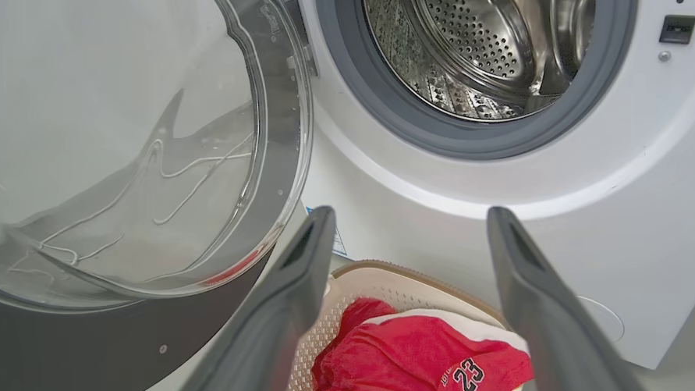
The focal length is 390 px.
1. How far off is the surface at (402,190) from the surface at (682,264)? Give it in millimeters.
around 348 millimeters
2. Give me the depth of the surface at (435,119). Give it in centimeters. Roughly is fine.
around 50 centimeters
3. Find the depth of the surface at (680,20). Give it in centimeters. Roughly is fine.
around 26 centimeters
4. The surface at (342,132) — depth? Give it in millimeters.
around 576 millimeters
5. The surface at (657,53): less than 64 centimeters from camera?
yes
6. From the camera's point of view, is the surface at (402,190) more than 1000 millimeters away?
no
